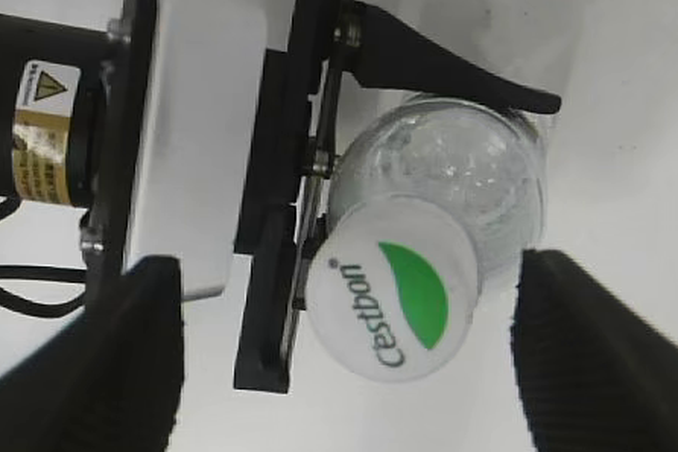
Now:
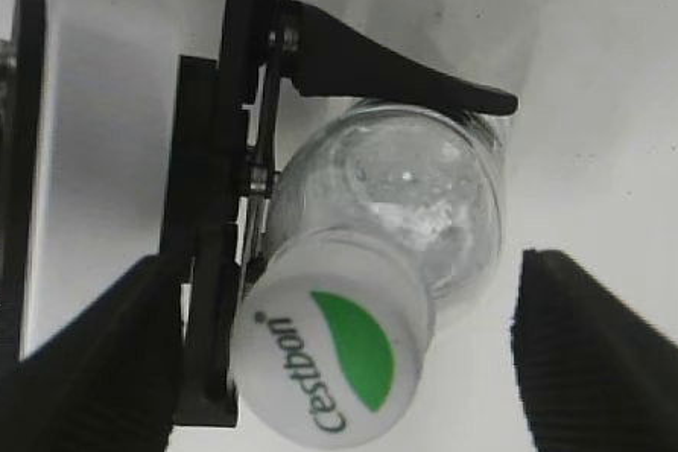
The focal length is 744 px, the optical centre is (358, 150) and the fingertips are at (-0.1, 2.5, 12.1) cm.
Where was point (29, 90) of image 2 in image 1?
[140, 66]
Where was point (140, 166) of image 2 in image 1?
[231, 132]
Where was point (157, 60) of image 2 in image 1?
[250, 45]
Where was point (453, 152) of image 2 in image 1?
[499, 146]
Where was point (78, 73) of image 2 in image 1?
[183, 54]
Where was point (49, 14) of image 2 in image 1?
[160, 0]
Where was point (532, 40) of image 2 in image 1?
[576, 41]
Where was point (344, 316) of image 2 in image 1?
[407, 264]
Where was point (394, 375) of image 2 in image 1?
[448, 318]
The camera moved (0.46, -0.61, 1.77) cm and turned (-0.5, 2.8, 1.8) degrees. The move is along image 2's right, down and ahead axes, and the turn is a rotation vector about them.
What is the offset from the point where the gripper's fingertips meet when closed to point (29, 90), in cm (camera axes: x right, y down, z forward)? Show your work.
Same point in image 1: (140, 66)
Lens distortion: small
Corrected for the turn = (140, 66) rotated by (0.5, -2.8, -1.8) degrees = (97, 66)
Shift in x = 97 - 29 = 68 px
Pixels from centre = 97 - 358 = -261 px
Depth = (focal length * move right - pixels from centre * move ahead) / shift = (744 * 0.46 - (-261) * 1.77) / 68 = (342.24 - (-461.97)) / 68 = 804.21 / 68 = 11.8 cm
Right of the camera = (x - centre x) * depth / focal length = (29 - 358) * 11.8 / 744 = -5.2 cm
Down from the camera = (y - centre y) * depth / focal length = (90 - 150) * 11.8 / 744 = -1.0 cm
Offset = (right, down, depth) - fingertips = (-5.2, -1.0, 11.8) - (-0.1, 2.5, 12.1) = (-5.1, -3.5, -0.3) cm
Between the fingers? no
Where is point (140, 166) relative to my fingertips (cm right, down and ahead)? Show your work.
Same point in image 1: (231, 132)
Lens distortion: small
Corrected for the turn = (231, 132) rotated by (0.5, -2.8, -1.8) degrees = (193, 130)
Shift in x = 193 - 140 = 53 px
Pixels from centre = 193 - 358 = -165 px
Depth = (focal length * move right - pixels from centre * move ahead) / shift = (744 * 0.46 - (-165) * 1.77) / 53 = (342.24 - (-292.05)) / 53 = 634.29 / 53 = 12.0 cm
Right of the camera = (x - centre x) * depth / focal length = (140 - 358) * 12.0 / 744 = -3.5 cm
Down from the camera = (y - centre y) * depth / focal length = (166 - 150) * 12.0 / 744 = 0.3 cm
Offset = (right, down, depth) - fingertips = (-3.5, 0.3, 12.0) - (-0.1, 2.5, 12.1) = (-3.4, -2.2, -0.1) cm
Between the fingers? no
